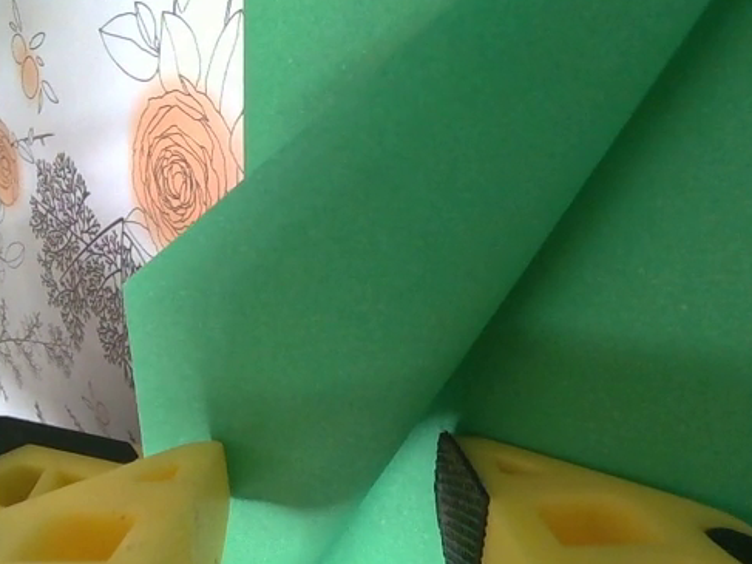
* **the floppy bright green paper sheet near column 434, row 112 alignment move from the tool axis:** Right 1.0cm / up 5.6cm
